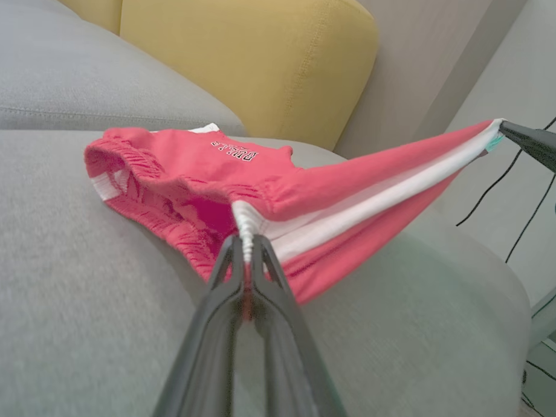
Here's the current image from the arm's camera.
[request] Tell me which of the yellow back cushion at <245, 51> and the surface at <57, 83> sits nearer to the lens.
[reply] The surface at <57, 83>, I think.
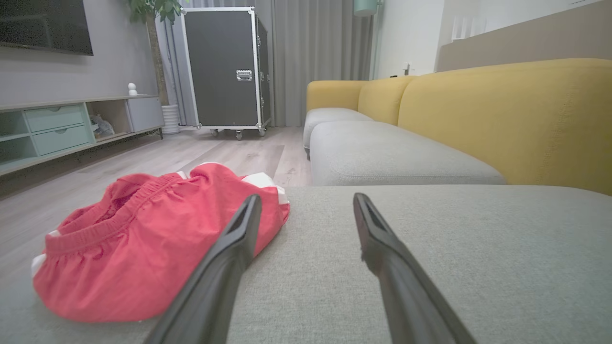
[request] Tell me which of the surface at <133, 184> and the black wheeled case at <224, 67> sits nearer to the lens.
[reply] The surface at <133, 184>, I think.
